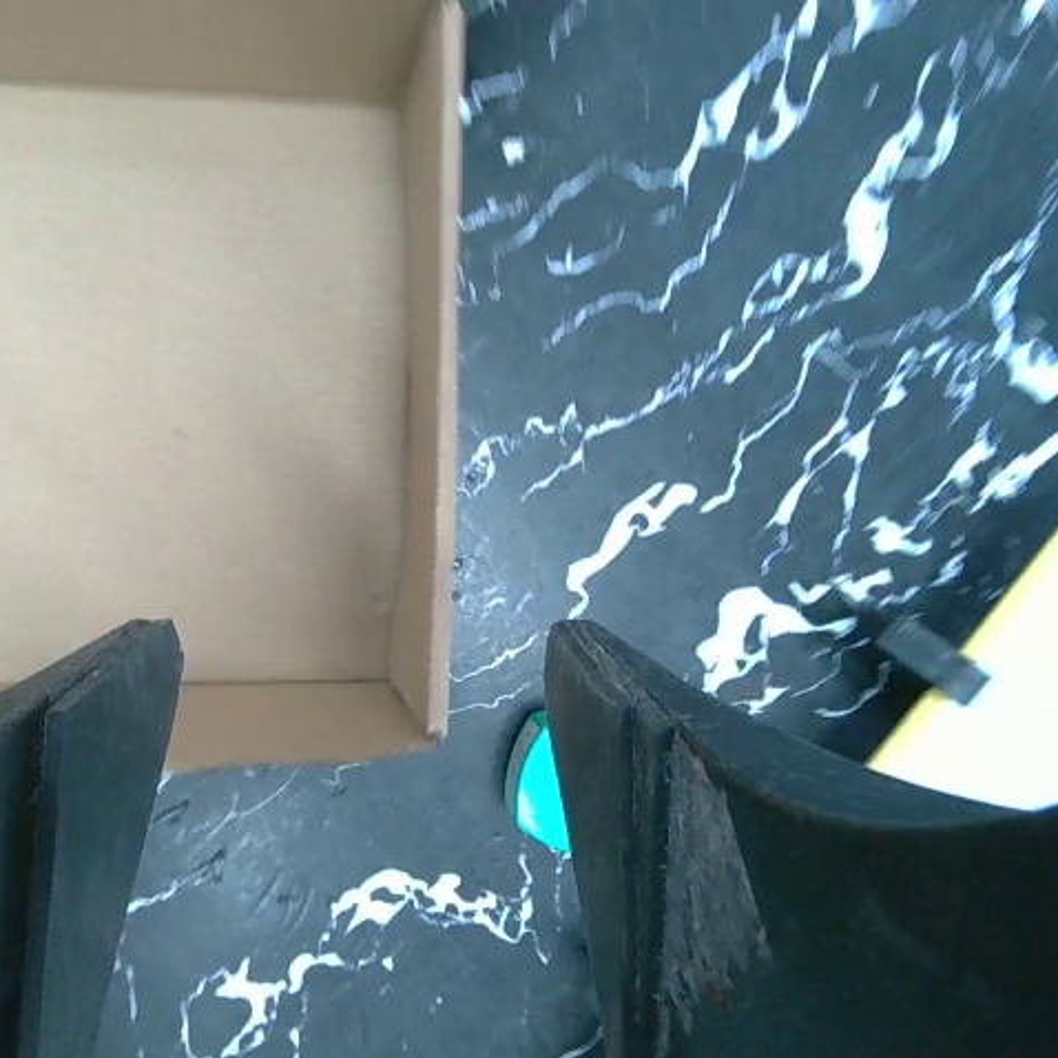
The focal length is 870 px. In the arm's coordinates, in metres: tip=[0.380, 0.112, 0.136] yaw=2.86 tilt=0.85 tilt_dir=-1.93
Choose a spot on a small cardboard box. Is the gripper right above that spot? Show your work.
Small cardboard box: at (74, 286)
Spot straight below the gripper: (328, 579)
Error right in the picture: about -0.075 m
Error up in the picture: about 0.087 m
Picture right, in the arm's axes = (cos(yaw), sin(yaw)) = (cos(2.86), sin(2.86)) = (-0.961, 0.278)
Picture up, in the arm's axes = (-sin(yaw), cos(yaw)) = (-0.278, -0.961)
Move = error right * picture right + error up * picture up = -0.075 * (-0.961, 0.278) + 0.087 * (-0.278, -0.961) = (0.048, -0.104) m
New position = tip + move = (0.380, 0.112) + (0.048, -0.104) = (0.428, 0.008) m
Distance to move = sqrt(0.048^2 + (-0.104)^2) = 0.115 m
Lined up (within 0.02 m)? 0.115 >= 0.02, so no
